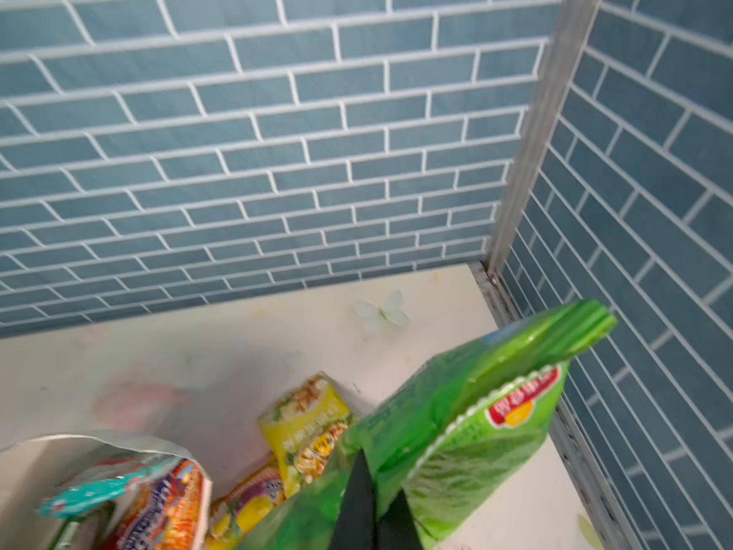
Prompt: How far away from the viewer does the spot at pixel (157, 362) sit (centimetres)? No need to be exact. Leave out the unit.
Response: 58

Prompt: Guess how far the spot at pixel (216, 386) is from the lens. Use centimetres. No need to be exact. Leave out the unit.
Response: 54

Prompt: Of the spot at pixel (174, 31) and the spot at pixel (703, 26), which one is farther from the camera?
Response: spot at pixel (174, 31)

